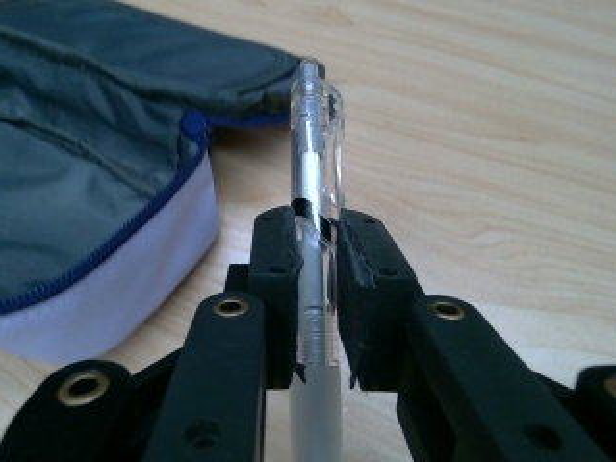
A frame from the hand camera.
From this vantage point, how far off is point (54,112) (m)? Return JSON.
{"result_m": 0.215}

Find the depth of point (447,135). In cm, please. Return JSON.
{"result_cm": 23.5}

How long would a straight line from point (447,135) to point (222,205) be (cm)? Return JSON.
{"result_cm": 12.9}

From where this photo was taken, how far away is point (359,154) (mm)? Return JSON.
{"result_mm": 224}

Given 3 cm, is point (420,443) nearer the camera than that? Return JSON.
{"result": false}

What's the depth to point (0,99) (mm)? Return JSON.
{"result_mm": 225}

